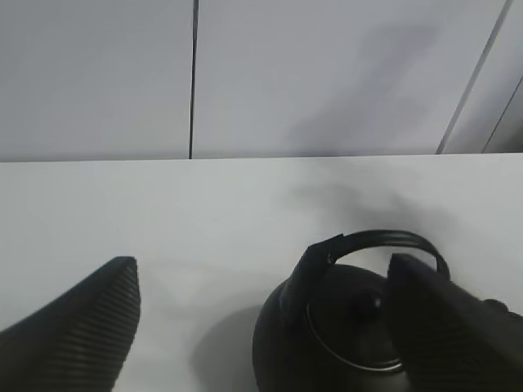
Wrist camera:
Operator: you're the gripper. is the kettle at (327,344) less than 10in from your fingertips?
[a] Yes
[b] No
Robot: a
